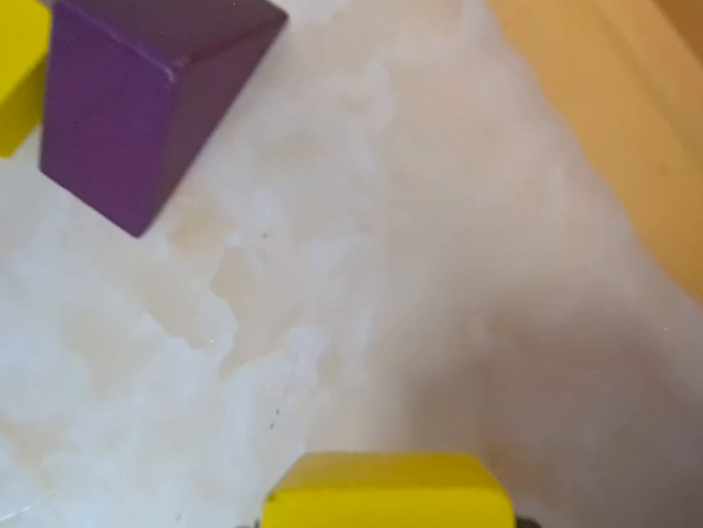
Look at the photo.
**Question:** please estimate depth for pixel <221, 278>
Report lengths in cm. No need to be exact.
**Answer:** 15 cm.

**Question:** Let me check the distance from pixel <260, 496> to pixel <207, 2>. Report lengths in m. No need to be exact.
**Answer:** 0.10 m.

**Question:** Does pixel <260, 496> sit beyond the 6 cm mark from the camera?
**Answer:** Yep.

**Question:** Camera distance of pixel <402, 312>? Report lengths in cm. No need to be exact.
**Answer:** 14 cm.

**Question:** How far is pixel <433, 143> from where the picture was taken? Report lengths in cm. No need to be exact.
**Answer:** 15 cm.

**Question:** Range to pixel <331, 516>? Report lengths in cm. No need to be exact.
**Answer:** 8 cm.

